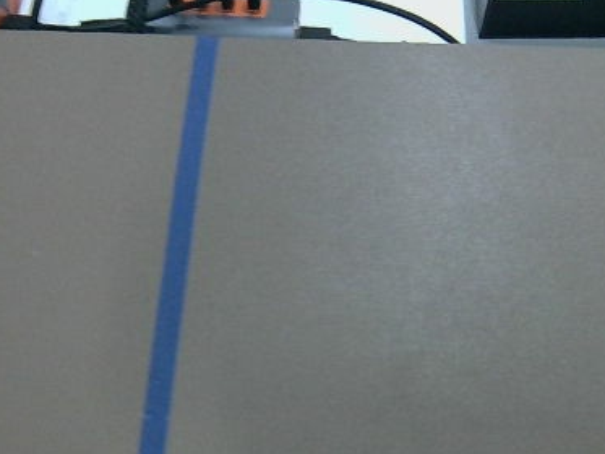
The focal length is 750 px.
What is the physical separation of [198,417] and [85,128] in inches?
5.78

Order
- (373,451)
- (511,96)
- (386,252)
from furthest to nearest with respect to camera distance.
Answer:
(511,96) > (386,252) > (373,451)

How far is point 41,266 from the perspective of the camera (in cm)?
33.0

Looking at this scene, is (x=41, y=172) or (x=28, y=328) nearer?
(x=28, y=328)

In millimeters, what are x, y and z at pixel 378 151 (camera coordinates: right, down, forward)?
(34, -33, 334)

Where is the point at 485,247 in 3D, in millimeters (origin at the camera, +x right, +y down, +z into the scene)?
(77, 9, 312)

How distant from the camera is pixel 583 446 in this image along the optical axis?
27.9cm

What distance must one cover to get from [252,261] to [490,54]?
14.6 centimetres

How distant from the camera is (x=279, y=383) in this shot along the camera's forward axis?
0.984ft

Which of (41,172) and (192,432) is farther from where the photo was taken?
(41,172)

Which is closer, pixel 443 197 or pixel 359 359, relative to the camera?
pixel 359 359

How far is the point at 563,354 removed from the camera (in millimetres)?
293

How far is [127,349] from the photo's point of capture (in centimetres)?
31.2

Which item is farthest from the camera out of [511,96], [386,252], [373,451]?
[511,96]

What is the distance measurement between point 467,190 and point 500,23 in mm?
156

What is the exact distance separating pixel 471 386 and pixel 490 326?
2.6 cm

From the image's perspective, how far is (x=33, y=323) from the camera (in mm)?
320

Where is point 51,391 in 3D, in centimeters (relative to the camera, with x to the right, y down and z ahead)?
(-10.4, 6.8, 30.8)

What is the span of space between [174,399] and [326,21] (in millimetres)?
255

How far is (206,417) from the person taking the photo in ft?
0.98

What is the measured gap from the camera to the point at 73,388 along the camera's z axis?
30.8 cm

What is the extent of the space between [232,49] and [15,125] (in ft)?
0.36

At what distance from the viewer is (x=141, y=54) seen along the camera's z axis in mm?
367
